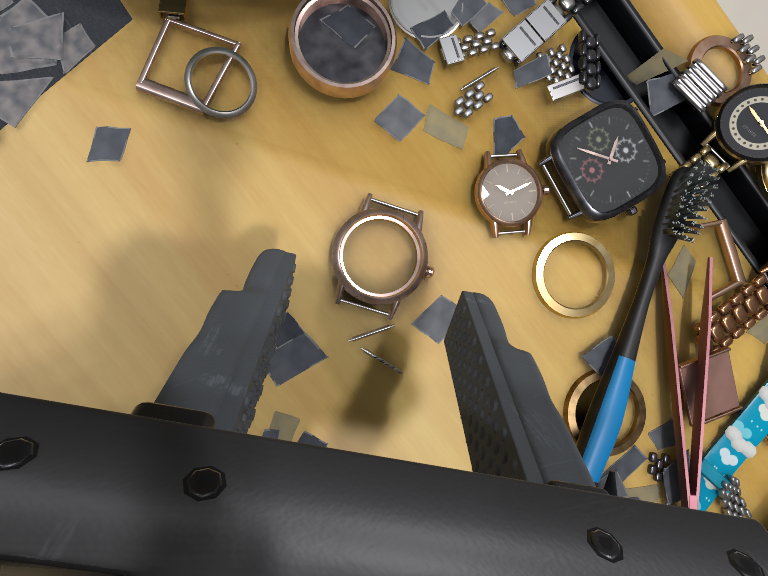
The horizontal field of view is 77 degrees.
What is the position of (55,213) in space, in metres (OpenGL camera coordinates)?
(-0.124, 0.028, -0.183)

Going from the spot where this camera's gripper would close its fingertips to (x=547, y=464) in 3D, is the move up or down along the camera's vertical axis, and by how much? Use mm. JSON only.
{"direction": "down", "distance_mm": 29}

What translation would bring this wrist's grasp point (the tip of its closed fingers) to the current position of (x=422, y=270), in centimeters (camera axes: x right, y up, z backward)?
(1.9, 1.0, -4.1)

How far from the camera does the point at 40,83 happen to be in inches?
7.19

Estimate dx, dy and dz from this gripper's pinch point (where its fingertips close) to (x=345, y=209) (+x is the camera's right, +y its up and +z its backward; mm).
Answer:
(-13, 36, -45)

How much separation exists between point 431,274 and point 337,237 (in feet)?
0.134

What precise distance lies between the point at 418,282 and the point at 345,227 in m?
0.036

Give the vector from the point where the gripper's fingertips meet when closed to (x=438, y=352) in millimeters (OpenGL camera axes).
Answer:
(26, -23, -49)

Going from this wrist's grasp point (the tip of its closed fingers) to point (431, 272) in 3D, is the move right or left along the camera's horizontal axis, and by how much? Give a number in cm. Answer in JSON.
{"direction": "right", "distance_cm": 2.3}

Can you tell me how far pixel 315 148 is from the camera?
19.7 cm

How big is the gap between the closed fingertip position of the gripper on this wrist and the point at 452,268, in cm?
6.1

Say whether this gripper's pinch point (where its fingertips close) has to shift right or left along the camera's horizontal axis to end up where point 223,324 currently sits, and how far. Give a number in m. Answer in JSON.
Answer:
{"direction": "left", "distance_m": 0.031}

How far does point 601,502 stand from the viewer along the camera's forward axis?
68mm

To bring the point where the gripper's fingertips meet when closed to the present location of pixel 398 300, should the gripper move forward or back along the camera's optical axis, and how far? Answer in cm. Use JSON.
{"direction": "forward", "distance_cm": 4.1}

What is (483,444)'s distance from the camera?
10.9 centimetres

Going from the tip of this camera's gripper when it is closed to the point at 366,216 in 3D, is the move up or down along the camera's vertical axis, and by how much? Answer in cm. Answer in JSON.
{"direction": "up", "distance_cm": 3.2}

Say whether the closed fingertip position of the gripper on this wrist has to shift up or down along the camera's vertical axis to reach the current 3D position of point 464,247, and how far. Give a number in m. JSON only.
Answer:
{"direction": "up", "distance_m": 0.021}

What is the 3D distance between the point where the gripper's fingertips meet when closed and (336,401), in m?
0.062

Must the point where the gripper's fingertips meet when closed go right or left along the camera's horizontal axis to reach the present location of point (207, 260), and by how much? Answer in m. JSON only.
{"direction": "left", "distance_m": 0.066}

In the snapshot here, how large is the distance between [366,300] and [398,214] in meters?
0.037
